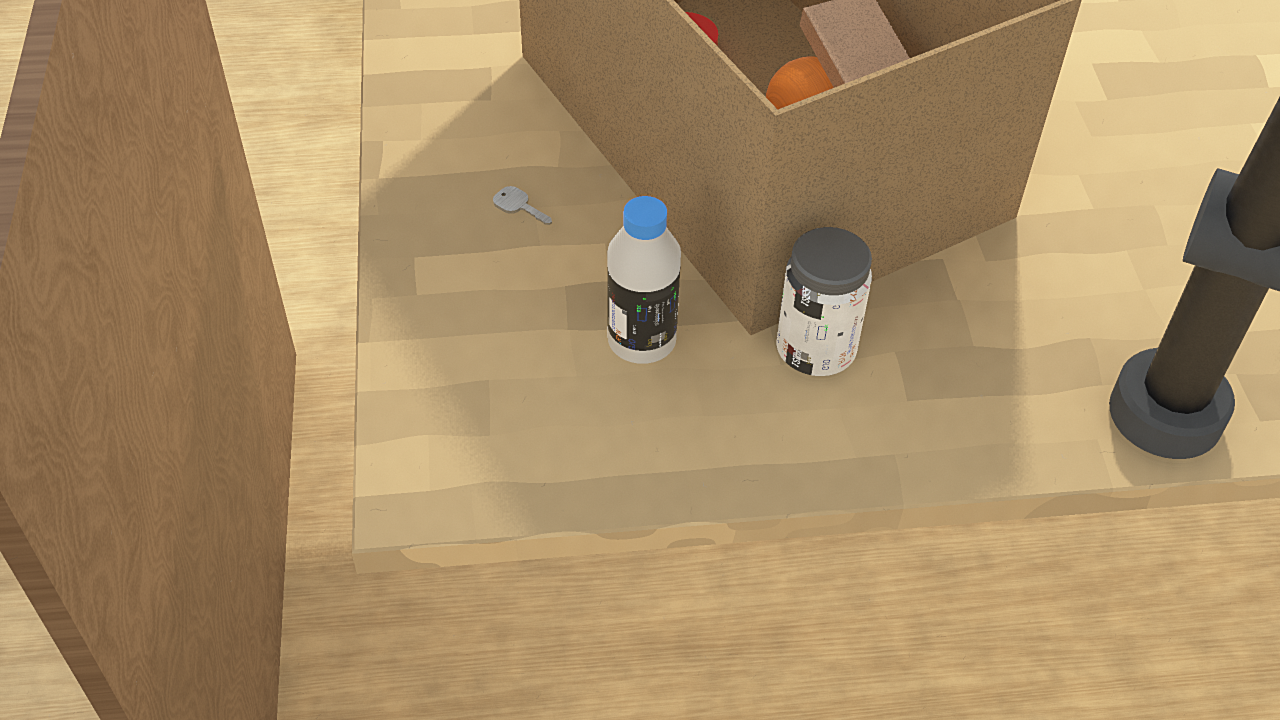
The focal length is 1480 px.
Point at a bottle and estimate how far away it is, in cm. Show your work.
Position in the image: (643, 284)
Endpoints: (607, 278), (679, 281)
Apparent span = √((679 - 607)² + (281 - 278)²) = 72 px
True span ≈ 5.1 cm
Distance = focal length × true span / apparent span = 1480 × 5.1 / 72 = 104.8 cm
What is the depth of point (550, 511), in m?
1.023
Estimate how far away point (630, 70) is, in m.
1.134
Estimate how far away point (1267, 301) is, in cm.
115.8
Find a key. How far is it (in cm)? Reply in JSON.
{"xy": [516, 203], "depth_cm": 120.9}
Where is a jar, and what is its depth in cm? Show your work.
Position in the image: (824, 301)
Endpoints: (808, 374), (838, 228)
Apparent span = √((838 - 808)² + (374 - 228)²) = 149 px
True span ≈ 11.3 cm
Distance = focal length × true span / apparent span = 1480 × 11.3 / 149 = 112.2 cm
